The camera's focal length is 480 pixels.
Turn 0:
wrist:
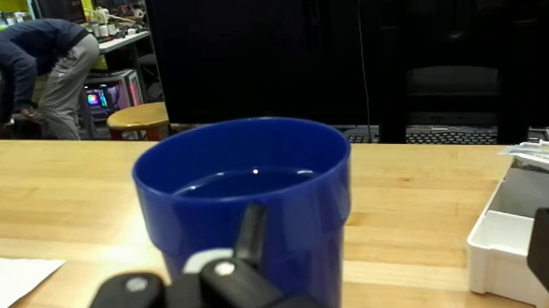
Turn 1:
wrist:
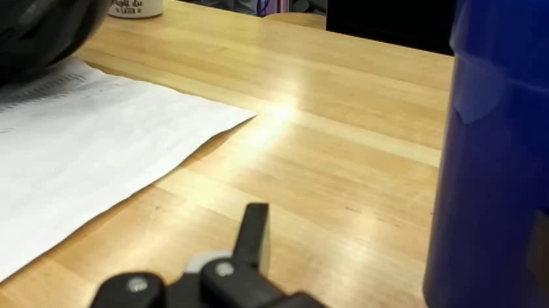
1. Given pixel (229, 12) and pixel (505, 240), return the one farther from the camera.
pixel (229, 12)
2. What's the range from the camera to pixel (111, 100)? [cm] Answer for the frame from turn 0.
440
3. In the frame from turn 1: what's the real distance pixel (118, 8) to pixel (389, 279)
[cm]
62
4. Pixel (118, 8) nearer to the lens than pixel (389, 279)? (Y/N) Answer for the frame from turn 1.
N
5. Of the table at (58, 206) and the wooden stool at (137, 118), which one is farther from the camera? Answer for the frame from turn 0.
wooden stool
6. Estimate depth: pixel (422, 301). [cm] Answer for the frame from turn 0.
32
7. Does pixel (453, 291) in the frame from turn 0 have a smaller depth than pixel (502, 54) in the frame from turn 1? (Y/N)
N
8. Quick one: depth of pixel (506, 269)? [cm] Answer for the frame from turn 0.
30
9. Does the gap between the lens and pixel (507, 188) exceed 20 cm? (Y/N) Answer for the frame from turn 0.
Y
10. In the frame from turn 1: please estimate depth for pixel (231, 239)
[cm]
27
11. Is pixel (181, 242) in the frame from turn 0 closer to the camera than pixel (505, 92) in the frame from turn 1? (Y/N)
N
